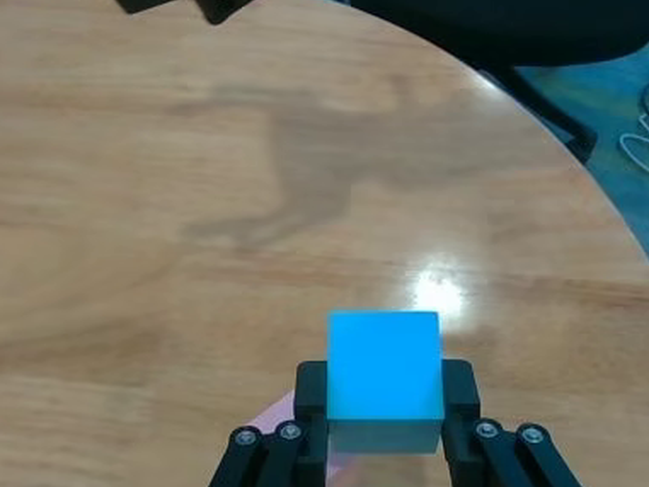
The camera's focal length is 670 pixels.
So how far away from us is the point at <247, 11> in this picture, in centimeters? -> Approximately 44.0 cm
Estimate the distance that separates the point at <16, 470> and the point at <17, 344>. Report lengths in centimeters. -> Approximately 5.5 cm
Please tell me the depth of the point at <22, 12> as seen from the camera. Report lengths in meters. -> Approximately 0.430 m
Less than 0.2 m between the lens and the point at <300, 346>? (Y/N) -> N
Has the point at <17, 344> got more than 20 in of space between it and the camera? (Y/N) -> N
